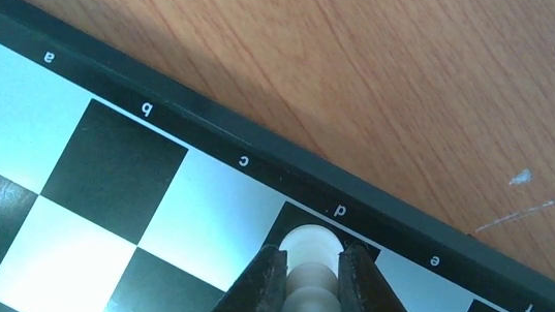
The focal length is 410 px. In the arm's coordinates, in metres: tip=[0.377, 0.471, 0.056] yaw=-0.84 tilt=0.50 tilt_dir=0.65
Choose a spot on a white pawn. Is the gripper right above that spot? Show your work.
White pawn: pixel (312, 308)
Where the gripper would land: (316, 267)
Offset right in the image ~ -0.001 m
Offset up in the image ~ -0.003 m
Image right, in the arm's axes = (cos(yaw), sin(yaw)) = (cos(-0.84), sin(-0.84)) = (0.667, -0.745)
Image up, in the arm's axes = (-sin(yaw), cos(yaw)) = (0.745, 0.667)
Move = offset right * image right + offset up * image up = -0.001 * (0.667, -0.745) + (-0.003) * (0.745, 0.667) = (-0.003, -0.001) m
New position = tip + move = (0.377, 0.471) + (-0.003, -0.001) = (0.374, 0.470) m
Length of the move = sqrt((-0.003)**2 + (-0.001)**2) = 0.003 m
Lined up (within 0.02 m)? 0.003 < 0.02, so yes
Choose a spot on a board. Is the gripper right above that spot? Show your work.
Board: pixel (130, 194)
Where the gripper would land: (316, 267)
Offset right in the image ~ -0.052 m
Offset up in the image ~ 0.013 m
Image right, in the arm's axes = (cos(yaw), sin(yaw)) = (cos(-0.84), sin(-0.84)) = (0.667, -0.745)
Image up, in the arm's axes = (-sin(yaw), cos(yaw)) = (0.745, 0.667)
Move = offset right * image right + offset up * image up = -0.052 * (0.667, -0.745) + 0.013 * (0.745, 0.667) = (-0.025, 0.047) m
New position = tip + move = (0.377, 0.471) + (-0.025, 0.047) = (0.352, 0.518) m
Length of the move = sqrt((-0.025)**2 + 0.047**2) = 0.053 m
Lined up (within 0.02 m)? 0.053 >= 0.02, so no
